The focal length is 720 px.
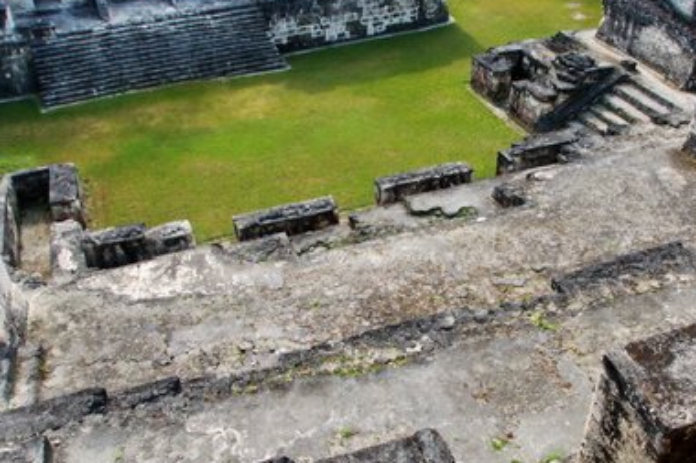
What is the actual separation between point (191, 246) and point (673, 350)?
8143 millimetres

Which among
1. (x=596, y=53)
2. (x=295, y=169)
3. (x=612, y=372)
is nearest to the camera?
(x=612, y=372)

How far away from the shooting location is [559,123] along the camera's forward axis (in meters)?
15.4

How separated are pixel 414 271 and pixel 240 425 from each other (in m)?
3.96

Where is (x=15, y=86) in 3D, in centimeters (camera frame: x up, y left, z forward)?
(336, 771, 1782)

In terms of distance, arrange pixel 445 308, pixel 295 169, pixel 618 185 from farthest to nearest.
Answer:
1. pixel 295 169
2. pixel 618 185
3. pixel 445 308

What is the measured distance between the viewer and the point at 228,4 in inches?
770

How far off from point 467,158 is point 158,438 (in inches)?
367

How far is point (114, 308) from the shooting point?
32.7 ft

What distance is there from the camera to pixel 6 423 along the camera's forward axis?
7.20 meters

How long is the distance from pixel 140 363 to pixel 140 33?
1189cm

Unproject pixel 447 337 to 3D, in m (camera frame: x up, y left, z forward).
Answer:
(-1.16, -1.10, 7.76)

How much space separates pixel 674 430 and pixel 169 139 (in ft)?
42.3

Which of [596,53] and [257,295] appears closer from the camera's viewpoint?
[257,295]

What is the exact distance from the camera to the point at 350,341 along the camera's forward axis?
784 cm

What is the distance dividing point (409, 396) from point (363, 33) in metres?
14.7

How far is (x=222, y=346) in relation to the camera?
9.05 meters

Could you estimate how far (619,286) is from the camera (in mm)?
8353

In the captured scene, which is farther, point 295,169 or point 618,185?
point 295,169

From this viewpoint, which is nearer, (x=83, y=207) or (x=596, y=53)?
(x=83, y=207)

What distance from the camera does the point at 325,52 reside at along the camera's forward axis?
1941 cm

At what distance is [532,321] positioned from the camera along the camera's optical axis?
790cm

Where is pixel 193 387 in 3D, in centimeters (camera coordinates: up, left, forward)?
(-158, 154, 742)
